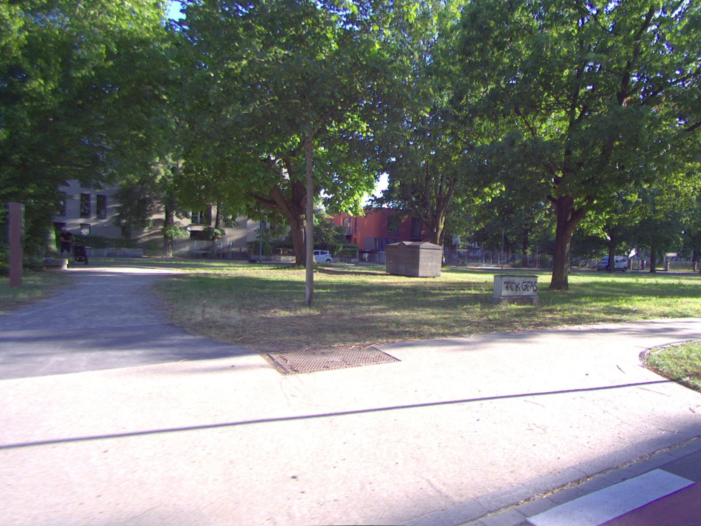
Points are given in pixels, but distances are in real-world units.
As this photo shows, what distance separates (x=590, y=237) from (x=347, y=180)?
1684 inches

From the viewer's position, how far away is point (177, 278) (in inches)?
480

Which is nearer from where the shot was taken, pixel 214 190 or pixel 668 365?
pixel 668 365

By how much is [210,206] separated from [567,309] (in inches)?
1805

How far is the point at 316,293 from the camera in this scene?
1059 cm

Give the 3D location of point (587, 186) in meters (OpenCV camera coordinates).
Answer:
(7.43, -2.29, 13.29)

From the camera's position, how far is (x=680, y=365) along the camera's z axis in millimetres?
5801

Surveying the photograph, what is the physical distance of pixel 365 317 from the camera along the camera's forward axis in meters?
7.77

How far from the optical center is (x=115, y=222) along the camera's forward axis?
42254mm

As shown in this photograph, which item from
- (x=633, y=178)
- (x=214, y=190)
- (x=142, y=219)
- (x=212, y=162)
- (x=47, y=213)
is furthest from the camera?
(x=142, y=219)

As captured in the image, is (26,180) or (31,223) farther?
(31,223)

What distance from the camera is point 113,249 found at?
4011 cm

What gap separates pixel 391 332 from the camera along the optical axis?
689 centimetres

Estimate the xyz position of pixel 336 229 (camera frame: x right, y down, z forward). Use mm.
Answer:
(-1639, -3775, 51142)

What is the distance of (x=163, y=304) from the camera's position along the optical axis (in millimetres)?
8244

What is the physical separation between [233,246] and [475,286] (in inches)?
1624

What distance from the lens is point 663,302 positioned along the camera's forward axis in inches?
516

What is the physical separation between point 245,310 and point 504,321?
4931 mm

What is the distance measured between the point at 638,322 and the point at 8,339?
35.9 feet

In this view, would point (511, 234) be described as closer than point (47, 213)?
No

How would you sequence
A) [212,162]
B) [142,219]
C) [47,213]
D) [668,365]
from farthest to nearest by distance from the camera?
[142,219] → [212,162] → [47,213] → [668,365]

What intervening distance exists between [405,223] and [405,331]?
65.6m

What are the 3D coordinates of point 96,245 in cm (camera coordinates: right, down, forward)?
(-2275, -152, 3948)
